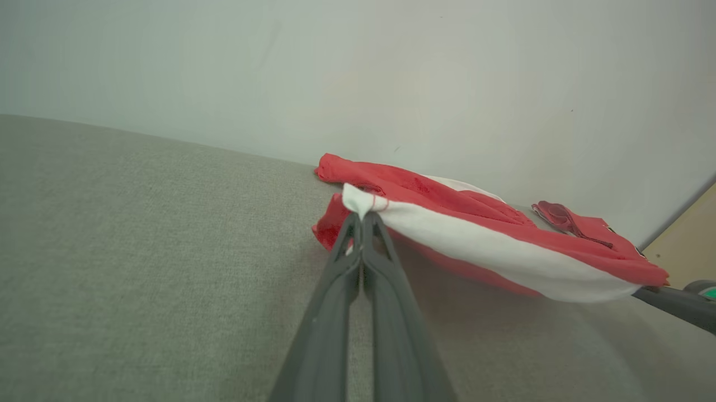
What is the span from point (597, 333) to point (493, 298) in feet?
0.434

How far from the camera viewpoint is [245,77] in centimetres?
43.3

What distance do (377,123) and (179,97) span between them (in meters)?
0.342

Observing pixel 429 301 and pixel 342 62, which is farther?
pixel 342 62

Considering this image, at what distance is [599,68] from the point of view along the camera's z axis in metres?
0.577

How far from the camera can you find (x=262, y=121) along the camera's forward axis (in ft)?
1.565

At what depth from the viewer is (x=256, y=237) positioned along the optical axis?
220 mm

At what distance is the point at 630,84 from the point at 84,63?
109.3 cm

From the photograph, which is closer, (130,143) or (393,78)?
(130,143)

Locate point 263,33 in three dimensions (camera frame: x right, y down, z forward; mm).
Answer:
(-145, -275, 405)

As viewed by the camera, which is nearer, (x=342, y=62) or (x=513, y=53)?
(x=342, y=62)

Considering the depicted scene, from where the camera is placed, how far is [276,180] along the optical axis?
30.7 centimetres

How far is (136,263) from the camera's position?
0.170m

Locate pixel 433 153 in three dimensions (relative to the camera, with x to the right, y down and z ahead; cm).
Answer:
(16.5, -13.4, 59.9)

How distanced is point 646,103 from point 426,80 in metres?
0.650

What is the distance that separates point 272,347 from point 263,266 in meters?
0.061

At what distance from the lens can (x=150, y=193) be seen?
225mm

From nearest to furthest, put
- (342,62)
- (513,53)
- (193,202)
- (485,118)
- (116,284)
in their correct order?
(116,284) → (193,202) → (342,62) → (513,53) → (485,118)

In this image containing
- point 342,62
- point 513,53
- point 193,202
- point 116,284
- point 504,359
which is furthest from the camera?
point 513,53

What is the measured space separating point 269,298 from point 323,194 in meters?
0.153

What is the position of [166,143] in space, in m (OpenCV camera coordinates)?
(-0.219, -0.081, 0.303)

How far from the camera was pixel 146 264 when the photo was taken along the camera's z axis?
6.77 inches

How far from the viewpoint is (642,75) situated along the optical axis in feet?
2.015
